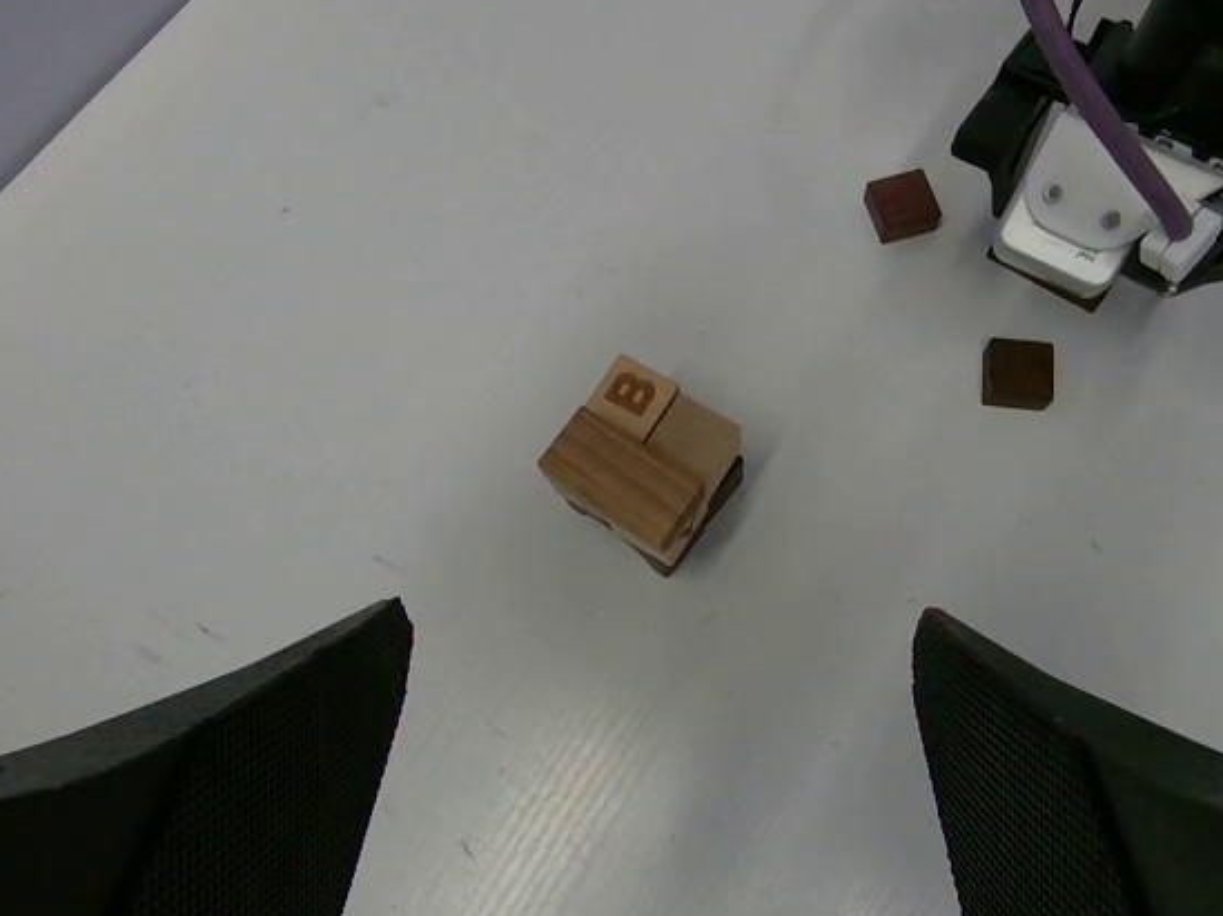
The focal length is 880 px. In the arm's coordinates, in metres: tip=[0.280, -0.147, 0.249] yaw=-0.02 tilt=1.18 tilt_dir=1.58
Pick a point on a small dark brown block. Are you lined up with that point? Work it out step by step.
Small dark brown block: pixel (903, 206)
Where the gripper would land if lowered straight down: (713, 724)
Offset right in the image ≈ 0.093 m
Offset up in the image ≈ 0.251 m
Image right, in the arm's axes = (cos(yaw), sin(yaw)) = (cos(-0.02), sin(-0.02)) = (1.000, -0.020)
Image up, in the arm's axes = (-sin(yaw), cos(yaw)) = (0.020, 1.000)
Move = offset right × image right + offset up × image up = 0.093 × (1.000, -0.020) + 0.251 × (0.020, 1.000) = (0.098, 0.249) m
New position = tip + move = (0.280, -0.147) + (0.098, 0.249) = (0.378, 0.102) m
Length of the move = √(0.098² + 0.249²) = 0.268 m
Lined up (within 0.02 m)? 0.268 ≥ 0.02, so no
